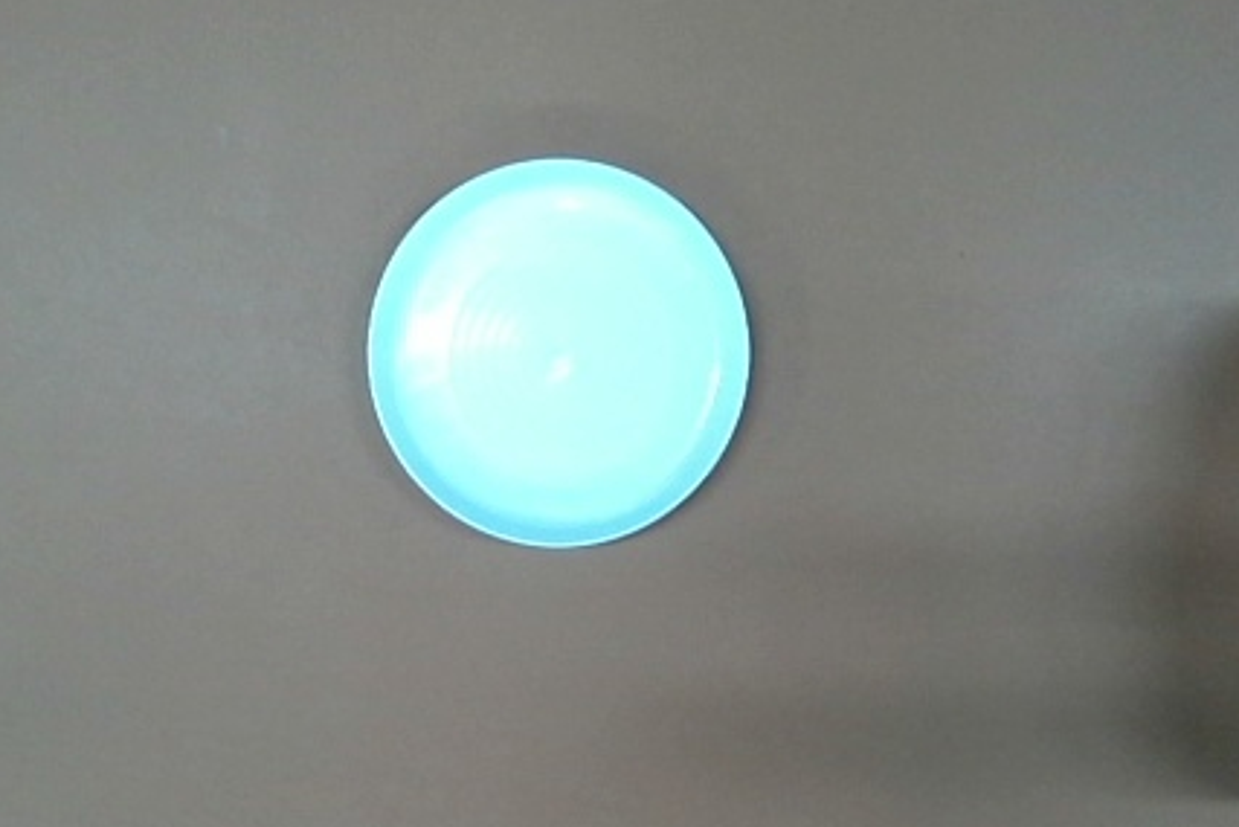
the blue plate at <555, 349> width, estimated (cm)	18.4
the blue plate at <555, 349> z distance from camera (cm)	55.8
